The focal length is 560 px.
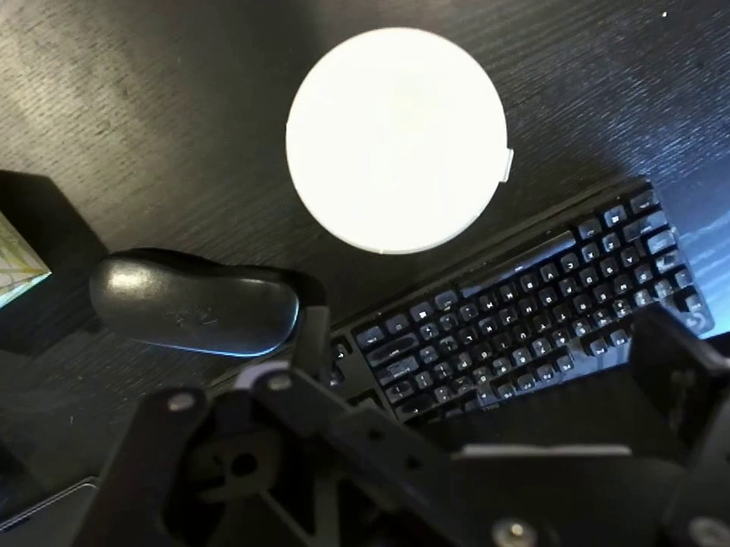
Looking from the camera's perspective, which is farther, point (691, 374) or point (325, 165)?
point (325, 165)

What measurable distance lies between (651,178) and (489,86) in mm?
306

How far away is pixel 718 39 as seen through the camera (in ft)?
1.51

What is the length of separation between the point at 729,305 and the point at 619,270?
5.75 inches

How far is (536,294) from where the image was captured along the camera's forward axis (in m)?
0.48

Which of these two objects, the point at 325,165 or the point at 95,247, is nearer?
the point at 325,165

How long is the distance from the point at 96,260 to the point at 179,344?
0.358ft

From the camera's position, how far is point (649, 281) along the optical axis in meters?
0.48

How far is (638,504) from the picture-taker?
0.08 metres

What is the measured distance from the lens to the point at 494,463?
3.45 inches

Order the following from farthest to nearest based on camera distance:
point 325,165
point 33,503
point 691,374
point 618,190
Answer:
1. point 33,503
2. point 618,190
3. point 325,165
4. point 691,374

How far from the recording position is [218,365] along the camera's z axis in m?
0.52

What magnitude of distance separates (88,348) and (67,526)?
19.8cm

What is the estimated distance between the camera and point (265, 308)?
465mm

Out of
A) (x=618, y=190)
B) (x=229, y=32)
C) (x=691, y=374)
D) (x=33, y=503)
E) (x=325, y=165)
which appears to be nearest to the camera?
(x=691, y=374)

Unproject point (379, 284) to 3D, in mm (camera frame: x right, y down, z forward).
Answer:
(13, 10, 507)

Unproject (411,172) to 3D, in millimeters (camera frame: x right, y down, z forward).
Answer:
(22, -49, 267)

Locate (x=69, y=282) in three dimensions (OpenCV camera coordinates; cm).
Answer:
(-25.8, 0.8, 49.5)

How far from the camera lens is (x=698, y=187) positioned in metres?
0.50

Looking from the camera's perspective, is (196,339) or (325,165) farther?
(196,339)

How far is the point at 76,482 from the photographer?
553 millimetres

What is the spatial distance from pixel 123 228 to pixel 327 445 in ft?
1.46

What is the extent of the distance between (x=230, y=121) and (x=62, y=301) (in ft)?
0.72
